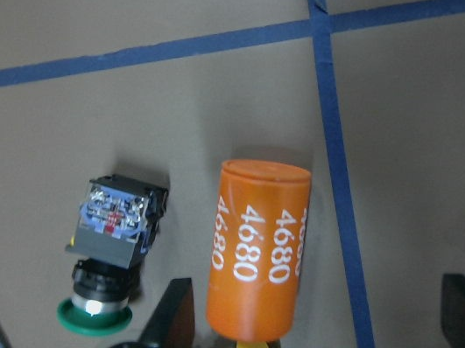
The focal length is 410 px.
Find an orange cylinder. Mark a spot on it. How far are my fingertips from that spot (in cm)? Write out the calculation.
Where the fingertips would meet: pixel (314, 285), depth: about 16.0 cm
Orange cylinder: pixel (264, 197), depth: about 18.4 cm
Ahead = object depth - fingertip depth = 18.4 - 16.0 = 2.4 cm
Right of the fingertips: about -2.1 cm
Down from the fingertips: about -3.1 cm
Straight-line distance = sqrt(ahead^2 + right^2 + down^2) = sqrt(2.4^2 + (-2.1)^2 + (-3.1)^2) = 4.4 cm
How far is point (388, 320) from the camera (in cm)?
23.1
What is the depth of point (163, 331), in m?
0.112
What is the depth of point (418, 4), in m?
0.219
